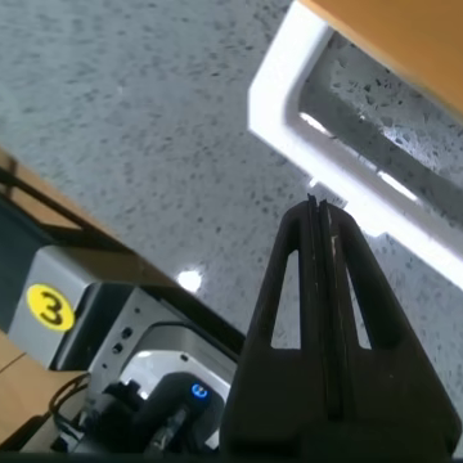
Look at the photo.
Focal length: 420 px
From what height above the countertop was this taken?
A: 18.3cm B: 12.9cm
A
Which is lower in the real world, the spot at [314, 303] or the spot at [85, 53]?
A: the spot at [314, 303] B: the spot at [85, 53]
B
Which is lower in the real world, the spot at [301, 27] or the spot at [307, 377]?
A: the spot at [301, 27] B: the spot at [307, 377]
A
